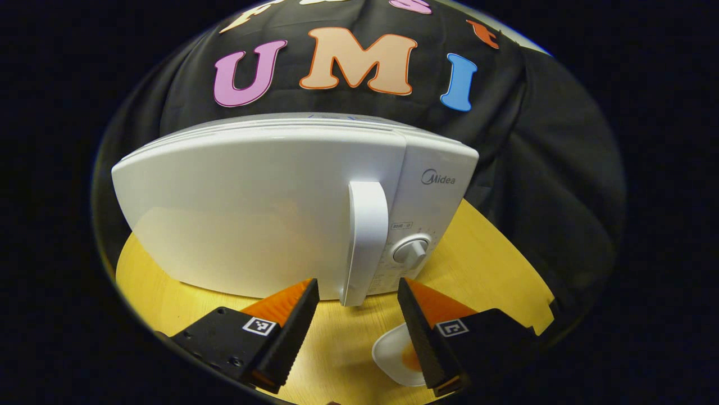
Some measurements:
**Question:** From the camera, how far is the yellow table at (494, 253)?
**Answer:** about 13.5 in

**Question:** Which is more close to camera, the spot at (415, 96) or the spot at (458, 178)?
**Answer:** the spot at (458, 178)

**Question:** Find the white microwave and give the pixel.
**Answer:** (258, 208)

